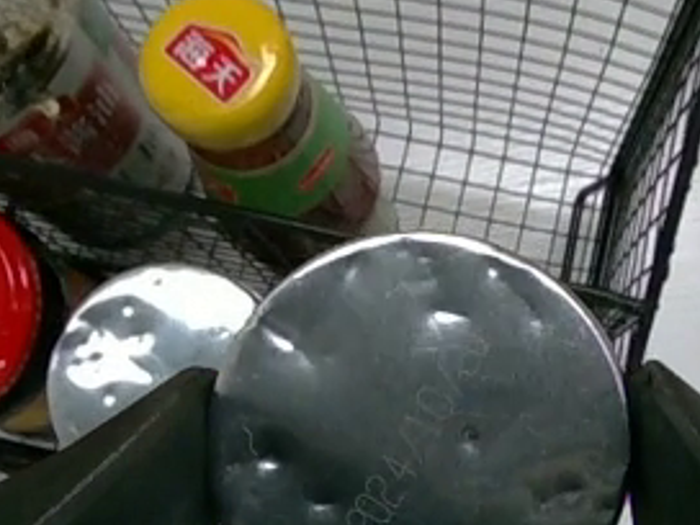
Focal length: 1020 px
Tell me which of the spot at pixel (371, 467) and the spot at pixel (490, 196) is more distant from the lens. The spot at pixel (490, 196)
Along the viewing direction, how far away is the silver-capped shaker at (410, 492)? Around 13.3 cm
